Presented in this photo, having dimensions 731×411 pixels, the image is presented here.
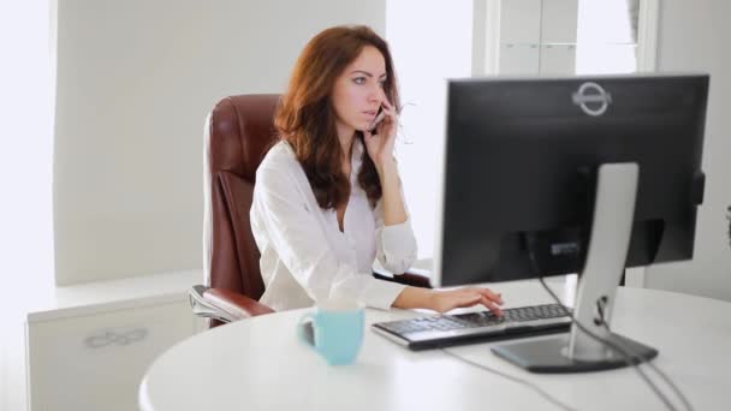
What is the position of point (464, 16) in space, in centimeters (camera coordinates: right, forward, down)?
(39, 381, -74)

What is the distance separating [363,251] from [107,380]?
3.30ft

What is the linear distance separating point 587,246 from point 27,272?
6.76 feet

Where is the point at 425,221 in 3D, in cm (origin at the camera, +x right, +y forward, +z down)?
(24, 391, 7)

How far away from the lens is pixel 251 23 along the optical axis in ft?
11.1

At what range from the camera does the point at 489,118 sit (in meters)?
1.46

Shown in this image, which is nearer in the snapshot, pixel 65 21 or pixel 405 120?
pixel 65 21

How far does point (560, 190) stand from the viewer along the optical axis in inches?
59.9

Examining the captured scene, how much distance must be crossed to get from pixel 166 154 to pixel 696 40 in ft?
5.90

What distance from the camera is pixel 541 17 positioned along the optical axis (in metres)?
3.58

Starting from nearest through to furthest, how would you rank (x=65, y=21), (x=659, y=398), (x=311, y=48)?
(x=659, y=398)
(x=311, y=48)
(x=65, y=21)

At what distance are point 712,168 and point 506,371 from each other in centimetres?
196

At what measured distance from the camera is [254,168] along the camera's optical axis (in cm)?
245

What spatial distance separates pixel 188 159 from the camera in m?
3.29

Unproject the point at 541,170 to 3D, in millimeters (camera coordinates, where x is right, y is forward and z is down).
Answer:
(273, 1505, -55)

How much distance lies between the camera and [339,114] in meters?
2.34

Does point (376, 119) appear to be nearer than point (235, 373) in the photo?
No

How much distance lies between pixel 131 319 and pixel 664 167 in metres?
1.83

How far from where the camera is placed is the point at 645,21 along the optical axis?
130 inches

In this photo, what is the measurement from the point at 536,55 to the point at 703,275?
991 millimetres

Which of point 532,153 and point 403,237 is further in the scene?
point 403,237

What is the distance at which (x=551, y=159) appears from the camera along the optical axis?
4.95 feet

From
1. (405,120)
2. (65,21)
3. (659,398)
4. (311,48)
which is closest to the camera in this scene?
(659,398)
